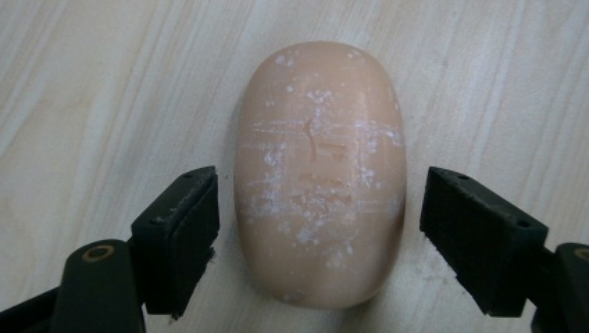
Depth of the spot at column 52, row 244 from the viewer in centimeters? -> 12.2 centimeters
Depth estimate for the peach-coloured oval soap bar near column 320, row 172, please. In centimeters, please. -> 9.4 centimeters
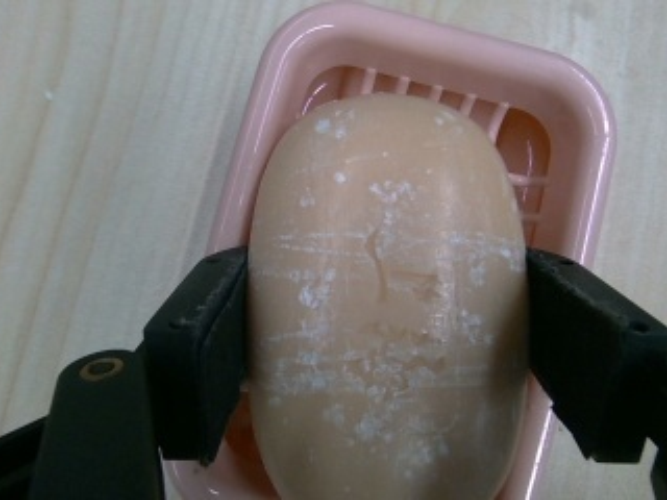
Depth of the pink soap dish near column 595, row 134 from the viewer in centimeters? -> 10.5 centimeters
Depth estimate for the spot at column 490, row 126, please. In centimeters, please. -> 12.0 centimeters
